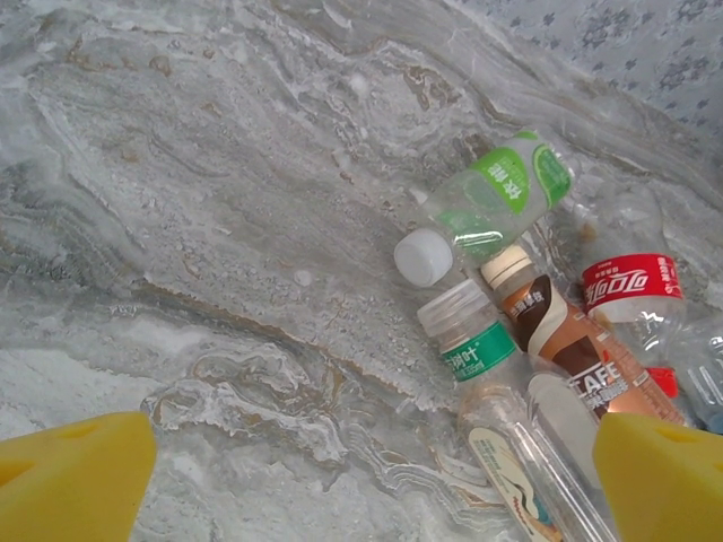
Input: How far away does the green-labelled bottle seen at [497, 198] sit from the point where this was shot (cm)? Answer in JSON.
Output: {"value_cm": 26.9}
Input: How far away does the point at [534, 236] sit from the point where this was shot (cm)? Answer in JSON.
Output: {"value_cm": 35.4}
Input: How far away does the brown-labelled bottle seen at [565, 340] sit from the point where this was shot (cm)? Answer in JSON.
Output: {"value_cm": 26.8}
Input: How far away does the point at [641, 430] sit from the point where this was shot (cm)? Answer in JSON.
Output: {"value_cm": 7.9}
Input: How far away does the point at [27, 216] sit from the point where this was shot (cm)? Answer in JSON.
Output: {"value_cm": 22.1}
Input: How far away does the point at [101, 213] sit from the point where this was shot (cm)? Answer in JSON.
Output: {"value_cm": 23.5}
